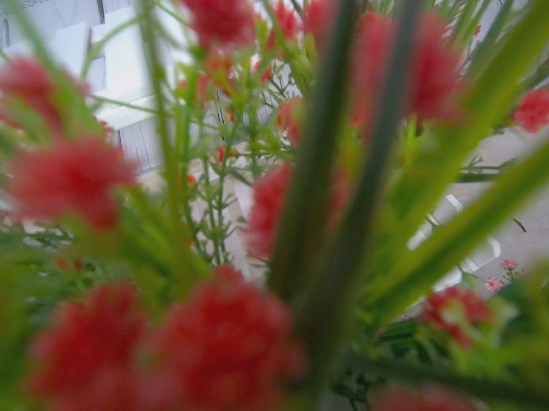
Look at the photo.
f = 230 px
What's the camera's distance to the spot at x=205, y=353 (centimeters)?

3.8 cm

If you measured from the camera, would the spot at x=386, y=390 or the spot at x=530, y=216 be closer?

the spot at x=386, y=390

what is distance of the spot at x=527, y=237 to the camera
Give it in centimeters.

31.1 cm

depth check: the spot at x=83, y=20 vs the spot at x=187, y=362, which is farther

the spot at x=83, y=20

Tell me the distance between the camera and the spot at x=320, y=81. Give it in centimeters.

4.8 cm

What is the direct line distance between the spot at x=530, y=216 and the spot at x=320, y=81 (centimeters)?

45.5 cm

